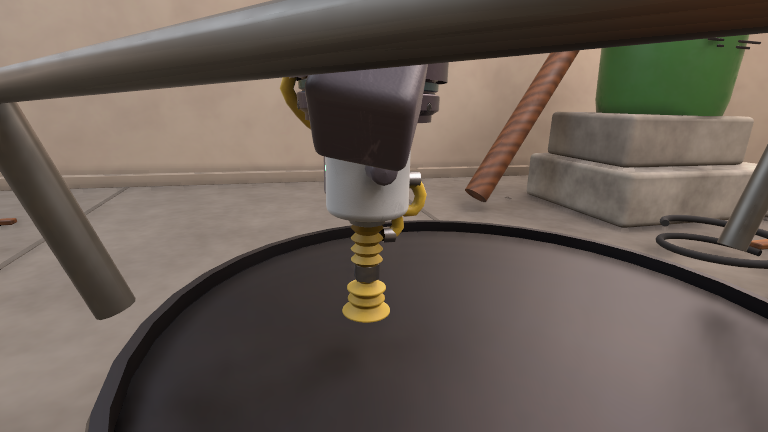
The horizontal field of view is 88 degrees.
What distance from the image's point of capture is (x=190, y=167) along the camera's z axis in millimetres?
1776

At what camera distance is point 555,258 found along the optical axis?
0.342 m

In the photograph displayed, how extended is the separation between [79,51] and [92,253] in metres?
0.096

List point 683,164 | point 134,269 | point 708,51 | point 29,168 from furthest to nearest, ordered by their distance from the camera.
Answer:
point 683,164
point 708,51
point 134,269
point 29,168

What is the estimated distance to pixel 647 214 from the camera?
1273 mm

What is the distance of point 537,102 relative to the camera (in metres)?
1.455

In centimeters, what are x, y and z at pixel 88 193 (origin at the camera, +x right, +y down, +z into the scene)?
(-115.8, -8.8, 157.0)

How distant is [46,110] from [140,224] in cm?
83.4

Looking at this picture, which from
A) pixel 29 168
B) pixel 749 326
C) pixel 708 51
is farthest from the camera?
pixel 708 51

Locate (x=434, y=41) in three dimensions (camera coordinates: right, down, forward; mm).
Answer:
(7, -24, 54)

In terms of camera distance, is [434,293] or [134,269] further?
[134,269]

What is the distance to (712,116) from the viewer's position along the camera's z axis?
1.358m

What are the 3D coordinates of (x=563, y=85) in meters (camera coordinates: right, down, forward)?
(0.972, -0.707, 2.169)

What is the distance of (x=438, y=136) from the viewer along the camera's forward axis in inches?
80.83

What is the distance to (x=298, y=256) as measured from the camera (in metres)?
0.334

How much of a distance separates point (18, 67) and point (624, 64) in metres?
1.659

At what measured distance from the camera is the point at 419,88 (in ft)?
0.277

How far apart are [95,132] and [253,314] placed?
1830mm

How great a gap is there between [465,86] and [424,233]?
179.2 cm

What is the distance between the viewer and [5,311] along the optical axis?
2.314 ft

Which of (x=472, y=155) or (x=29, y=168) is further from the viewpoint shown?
(x=472, y=155)

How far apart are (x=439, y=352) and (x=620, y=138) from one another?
1.366 meters

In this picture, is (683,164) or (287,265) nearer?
(287,265)
